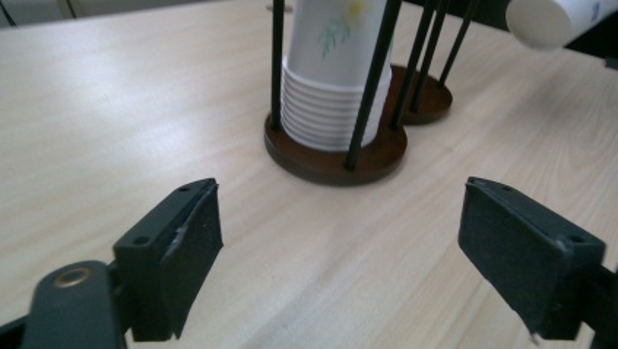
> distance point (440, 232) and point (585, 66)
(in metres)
Approximately 0.418m.
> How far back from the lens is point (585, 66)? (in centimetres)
42.2cm.
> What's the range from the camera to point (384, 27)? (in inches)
About 5.5in.
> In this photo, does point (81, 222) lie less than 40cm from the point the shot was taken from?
yes
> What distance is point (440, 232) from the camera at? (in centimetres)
Somewhere near 18.5cm.
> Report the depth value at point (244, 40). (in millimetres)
Maybe 389mm.
